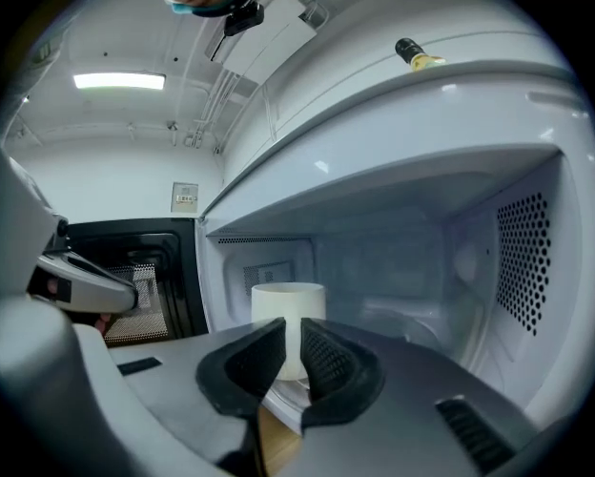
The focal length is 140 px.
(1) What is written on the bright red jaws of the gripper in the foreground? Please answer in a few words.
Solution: The gripper's jaws are black, not red.
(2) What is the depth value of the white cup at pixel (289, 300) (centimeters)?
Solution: 12.1 cm
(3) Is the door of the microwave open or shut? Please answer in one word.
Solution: Open
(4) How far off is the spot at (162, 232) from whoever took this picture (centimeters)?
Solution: 15.1 cm
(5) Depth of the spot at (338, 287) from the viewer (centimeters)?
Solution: 33.2 cm
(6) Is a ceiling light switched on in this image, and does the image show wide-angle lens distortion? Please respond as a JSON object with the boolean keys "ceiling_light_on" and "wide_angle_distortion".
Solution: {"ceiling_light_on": true, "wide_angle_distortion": true}
